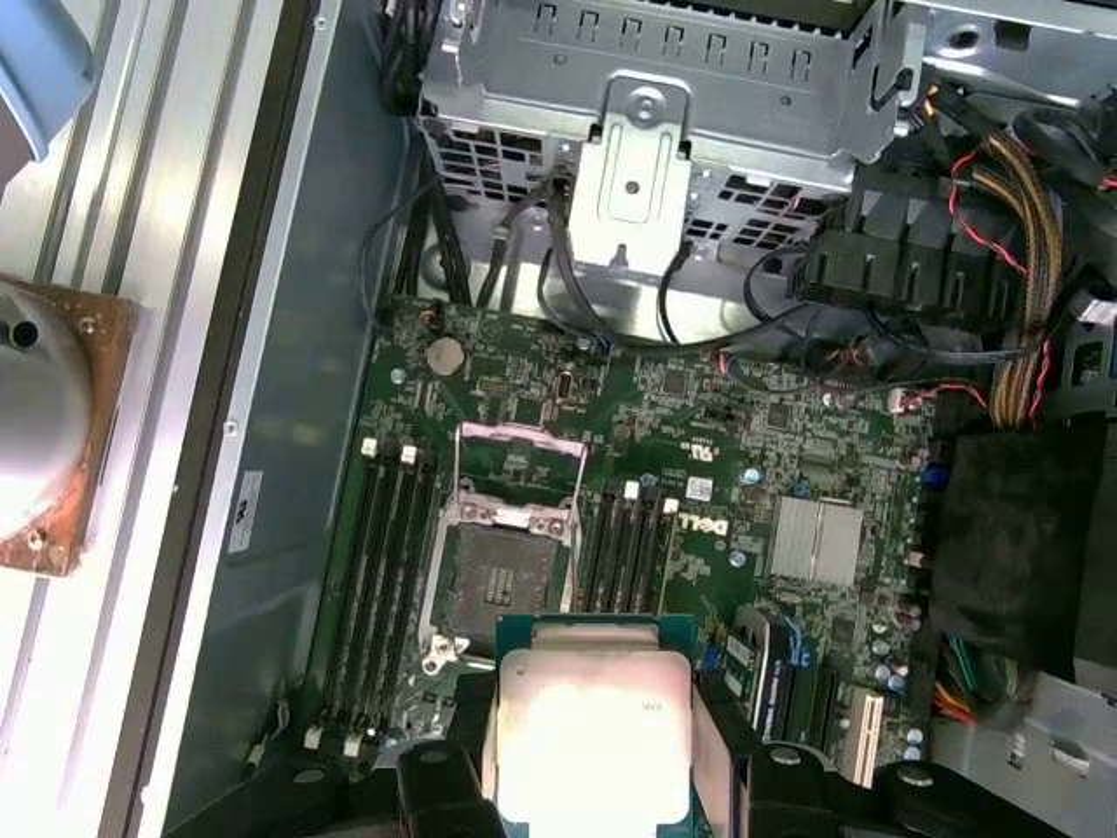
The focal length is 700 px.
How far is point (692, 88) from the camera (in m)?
0.300
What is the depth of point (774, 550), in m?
0.356
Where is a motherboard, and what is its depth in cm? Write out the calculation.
Pixel: (541, 470)
Endpoints: (337, 519), (918, 620)
Size in the image = √((918 − 337)² + (620 − 519)²) = 590 px
Actual size ≈ 30.7 cm
Depth = focal length × actual size / size in the image = 700 × 30.7 / 590 = 36.4 cm
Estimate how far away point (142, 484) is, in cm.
38.7
